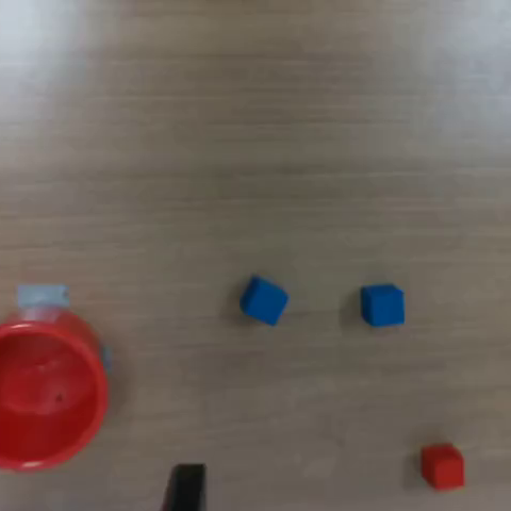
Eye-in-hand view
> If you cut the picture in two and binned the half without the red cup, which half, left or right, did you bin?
Right.
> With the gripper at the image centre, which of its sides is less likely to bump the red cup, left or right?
Right.
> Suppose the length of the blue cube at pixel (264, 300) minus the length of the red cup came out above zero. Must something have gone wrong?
Yes.
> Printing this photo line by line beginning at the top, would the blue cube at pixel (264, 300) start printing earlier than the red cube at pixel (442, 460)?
Yes.
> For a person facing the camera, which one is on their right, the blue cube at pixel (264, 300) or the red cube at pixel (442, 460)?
The blue cube.
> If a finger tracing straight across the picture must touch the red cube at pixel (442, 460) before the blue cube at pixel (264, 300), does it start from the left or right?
Right.
